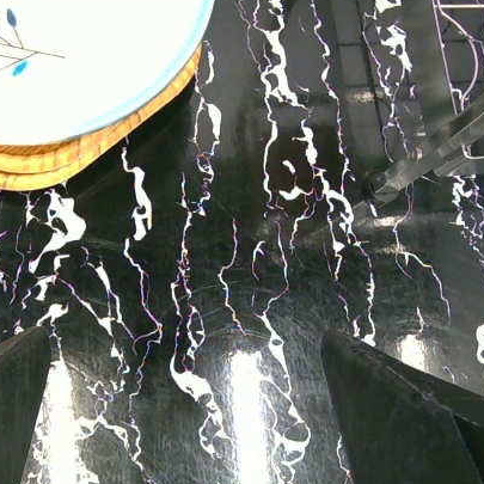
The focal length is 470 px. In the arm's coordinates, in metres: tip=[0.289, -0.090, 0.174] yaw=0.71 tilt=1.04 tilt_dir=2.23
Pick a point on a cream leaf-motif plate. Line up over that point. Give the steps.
Cream leaf-motif plate: pixel (4, 68)
Where the gripper would land: (168, 353)
Gap right in the picture ≈ -0.095 m
Gap up in the picture ≈ 0.149 m
Picture right, in the arm's axes = (cos(yaw), sin(yaw)) = (cos(0.71), sin(0.71)) = (0.758, 0.652)
Picture up, in the arm's axes = (-sin(yaw), cos(yaw)) = (-0.652, 0.758)
Move = gap right × picture right + gap up × picture up = -0.095 × (0.758, 0.652) + 0.149 × (-0.652, 0.758) = (-0.169, 0.051) m
Target = tip + move = (0.289, -0.090) + (-0.169, 0.051) = (0.120, -0.039) m
Distance to move = √((-0.169)² + 0.051²) = 0.177 m
Already lined up (within 0.02 m)? 0.177 ≥ 0.02, so no
